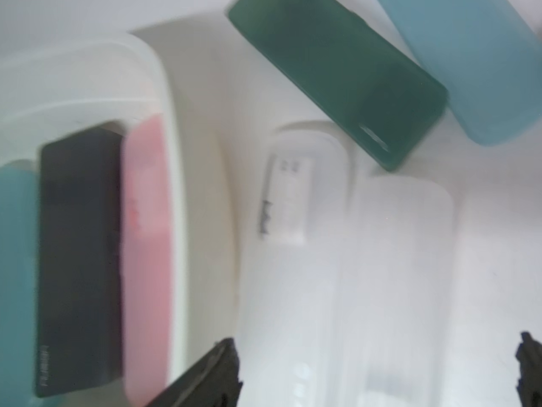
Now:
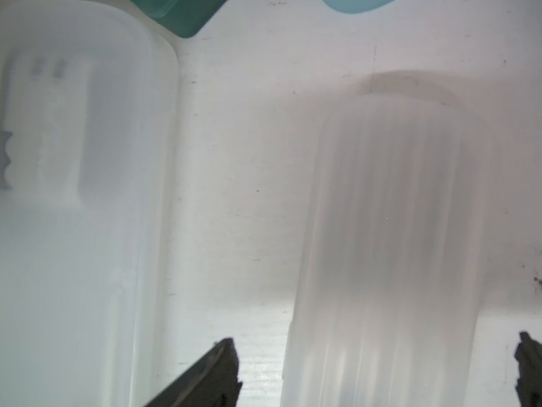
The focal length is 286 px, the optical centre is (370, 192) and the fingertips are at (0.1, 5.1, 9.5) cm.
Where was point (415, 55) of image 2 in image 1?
[538, 167]
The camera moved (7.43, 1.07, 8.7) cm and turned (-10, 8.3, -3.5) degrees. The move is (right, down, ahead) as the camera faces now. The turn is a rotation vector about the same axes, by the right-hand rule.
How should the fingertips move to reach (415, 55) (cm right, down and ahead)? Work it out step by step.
Match in image 1: (538, 167)
Lens distortion: small
Corrected for the turn = (538, 167) rotated by (10, -8.3, 3.5) degrees = (492, 128)
Disparity in x = 492 − 415 = 77 px
Pixels from centre = 492 − 370 = 122 px
Depth = (focal length × move right − pixels from centre × move ahead) / disparity = (286 × 7.43 − 122 × 8.7) / 77 = (2124.98 − 1061.4) / 77 = 1063.58 / 77 = 13.8 cm
Right of the camera ≈ 2.2 cm
Down from the camera ≈ -6.2 cm
Offset = (right, down, depth) − fingertips = (2.2, -6.2, 13.8) − (0.1, 5.1, 9.5) = (2.1, -11.3, 4.3) cm
Between the fingers? no
